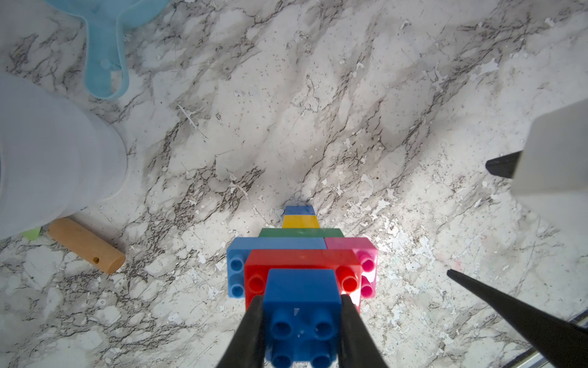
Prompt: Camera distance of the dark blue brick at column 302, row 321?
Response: Around 0.073 m.

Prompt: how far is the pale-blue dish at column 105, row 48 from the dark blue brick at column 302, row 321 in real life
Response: Around 0.277 m.

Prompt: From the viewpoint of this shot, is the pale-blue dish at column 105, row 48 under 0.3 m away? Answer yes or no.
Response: Yes.

